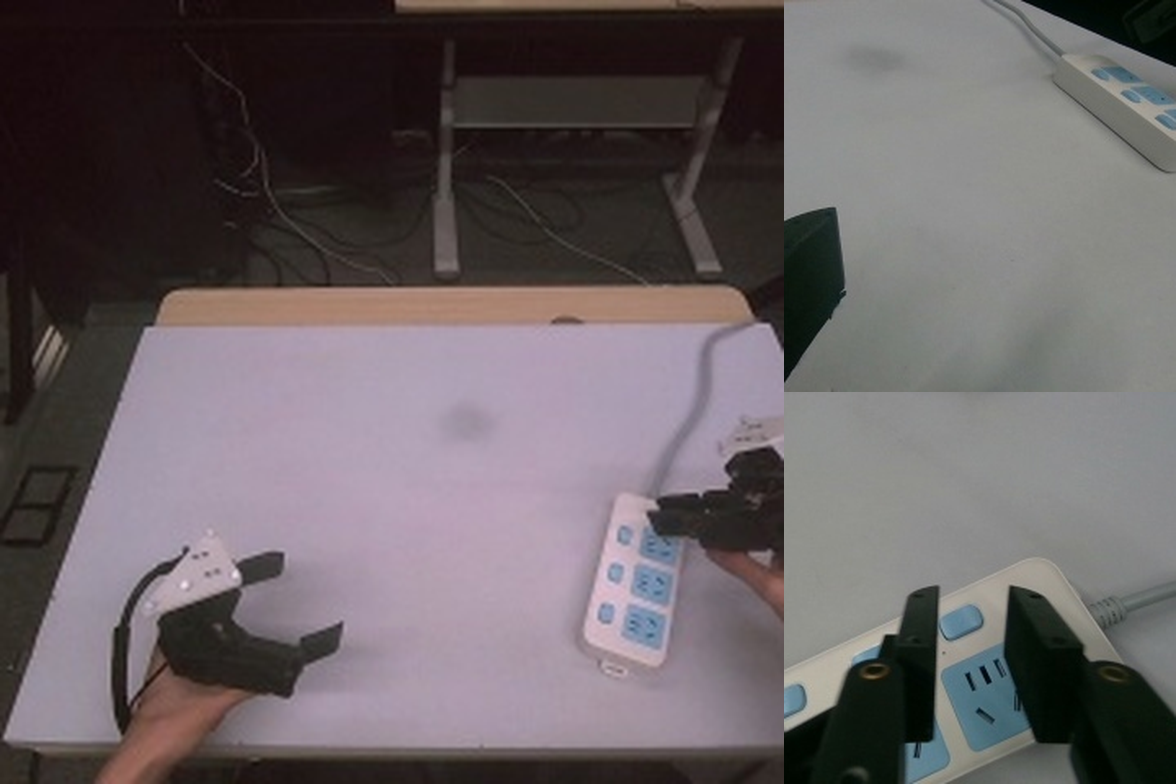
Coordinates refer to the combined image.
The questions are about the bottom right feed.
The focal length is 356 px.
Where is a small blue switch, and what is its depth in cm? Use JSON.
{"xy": [961, 621], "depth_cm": 15.2}
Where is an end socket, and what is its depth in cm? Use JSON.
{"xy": [990, 706], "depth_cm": 13.5}
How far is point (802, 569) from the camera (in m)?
0.219
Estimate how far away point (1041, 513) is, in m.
0.200
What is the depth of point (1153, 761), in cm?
4.8
